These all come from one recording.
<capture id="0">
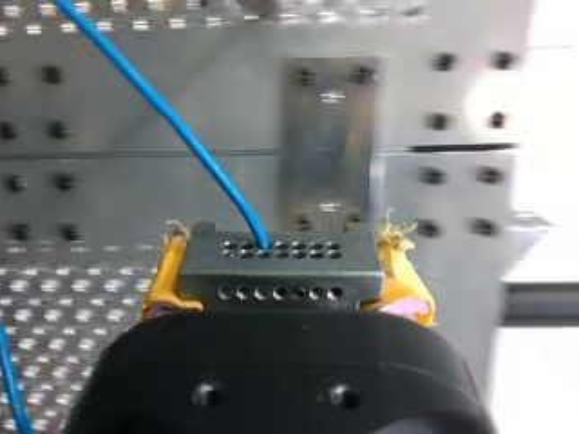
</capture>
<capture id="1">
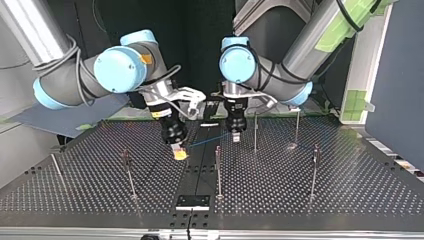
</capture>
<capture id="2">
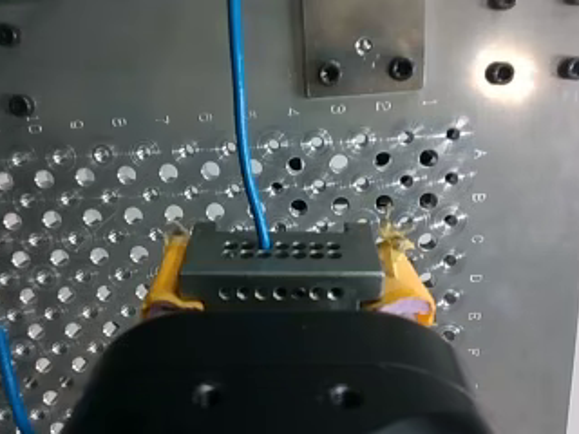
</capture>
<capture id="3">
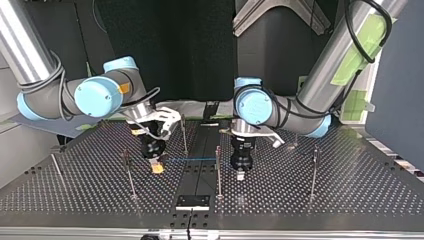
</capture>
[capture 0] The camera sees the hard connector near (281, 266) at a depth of 11.8 centimetres.
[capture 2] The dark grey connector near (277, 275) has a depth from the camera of 11.6 centimetres.
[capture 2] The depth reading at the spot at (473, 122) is 24.3 centimetres.
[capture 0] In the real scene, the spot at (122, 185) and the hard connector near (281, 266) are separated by 22.3 centimetres, point to point.
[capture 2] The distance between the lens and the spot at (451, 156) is 24.7 centimetres.
